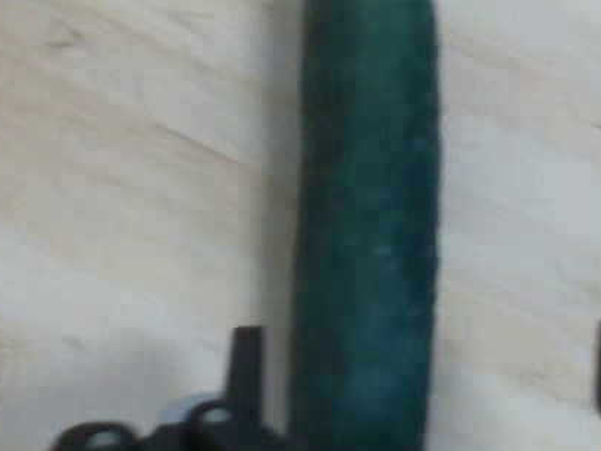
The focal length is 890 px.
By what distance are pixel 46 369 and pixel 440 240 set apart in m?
0.12

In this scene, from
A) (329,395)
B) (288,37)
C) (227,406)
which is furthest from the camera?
(288,37)

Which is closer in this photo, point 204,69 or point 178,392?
point 178,392

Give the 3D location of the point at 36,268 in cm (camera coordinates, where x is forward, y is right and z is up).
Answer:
(24.0, -7.2, -1.2)

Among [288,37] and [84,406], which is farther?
[288,37]

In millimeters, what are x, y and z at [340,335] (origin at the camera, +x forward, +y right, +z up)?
(225, 10, -28)

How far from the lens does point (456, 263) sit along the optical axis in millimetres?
262

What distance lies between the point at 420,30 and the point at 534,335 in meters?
0.09

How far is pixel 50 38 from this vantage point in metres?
0.26

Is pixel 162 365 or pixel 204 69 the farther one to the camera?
pixel 204 69

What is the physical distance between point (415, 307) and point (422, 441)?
3.7cm

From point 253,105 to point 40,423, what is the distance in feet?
0.36

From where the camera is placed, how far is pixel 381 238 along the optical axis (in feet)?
0.75

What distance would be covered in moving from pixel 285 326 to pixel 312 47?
80mm

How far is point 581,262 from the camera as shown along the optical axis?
269 mm

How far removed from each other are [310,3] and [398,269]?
0.283 feet

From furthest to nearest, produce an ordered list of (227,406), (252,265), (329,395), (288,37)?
(288,37) > (252,265) > (329,395) > (227,406)

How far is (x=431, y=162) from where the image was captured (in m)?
0.24

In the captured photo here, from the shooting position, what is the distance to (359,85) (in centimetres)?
24.2

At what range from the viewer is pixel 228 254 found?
0.25 metres

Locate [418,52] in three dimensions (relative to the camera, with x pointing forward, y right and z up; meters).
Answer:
(0.249, 0.032, 0.048)

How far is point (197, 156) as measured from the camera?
25.9 cm

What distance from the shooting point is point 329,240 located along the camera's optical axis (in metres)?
0.23
